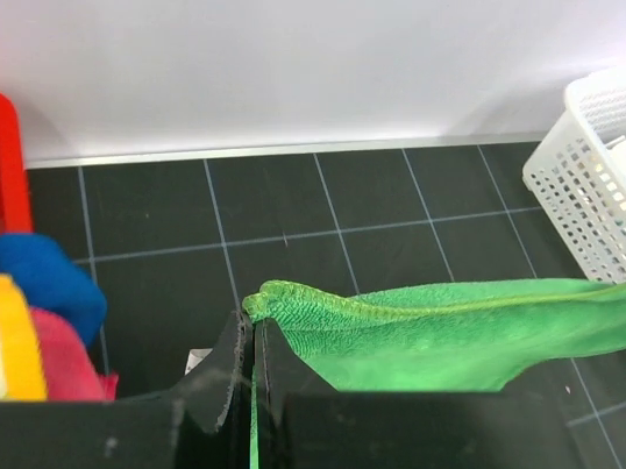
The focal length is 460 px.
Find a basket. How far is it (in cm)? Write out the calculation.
Location: (571, 173)
Endpoints: (579, 79), (579, 264)
Span in pixels = 264 − 79 = 185 px
Actual span ≈ 18.5 cm
Depth = focal length × actual span ÷ span in pixels = 460 × 18.5 ÷ 185 = 46.0 cm
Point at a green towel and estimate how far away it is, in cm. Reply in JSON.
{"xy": [440, 336], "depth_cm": 21.0}
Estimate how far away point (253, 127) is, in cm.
40.6
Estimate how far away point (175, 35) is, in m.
0.294
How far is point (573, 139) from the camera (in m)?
0.432
